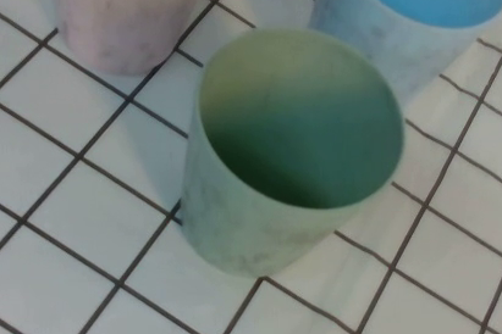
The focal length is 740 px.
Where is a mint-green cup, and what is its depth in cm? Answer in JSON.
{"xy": [296, 134], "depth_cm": 31.8}
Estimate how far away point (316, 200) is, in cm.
33.5
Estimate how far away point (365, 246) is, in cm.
34.8
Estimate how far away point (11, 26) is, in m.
0.354
